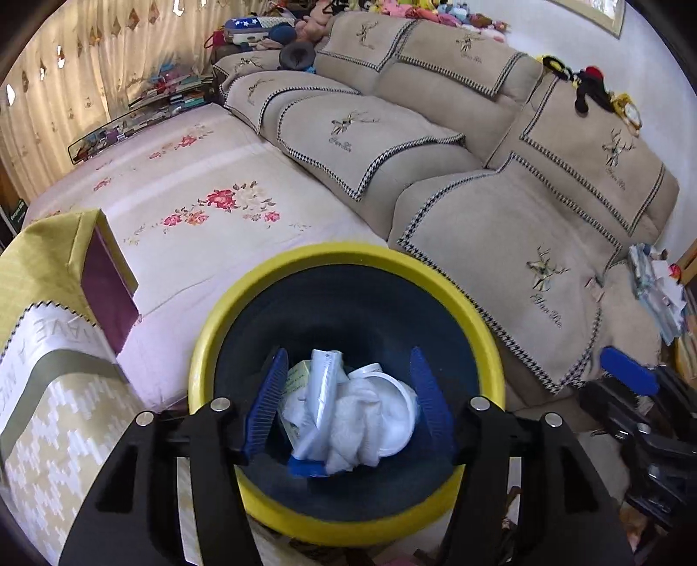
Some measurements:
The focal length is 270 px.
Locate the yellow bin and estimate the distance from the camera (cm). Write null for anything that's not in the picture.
(279, 288), 21.4 centimeters
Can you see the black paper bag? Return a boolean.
False
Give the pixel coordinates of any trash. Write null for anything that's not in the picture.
(349, 418)
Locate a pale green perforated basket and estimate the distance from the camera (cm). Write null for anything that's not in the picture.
null
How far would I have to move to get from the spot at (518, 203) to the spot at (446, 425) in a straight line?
84.4 centimeters.
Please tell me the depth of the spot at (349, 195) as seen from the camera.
81.7 centimeters.
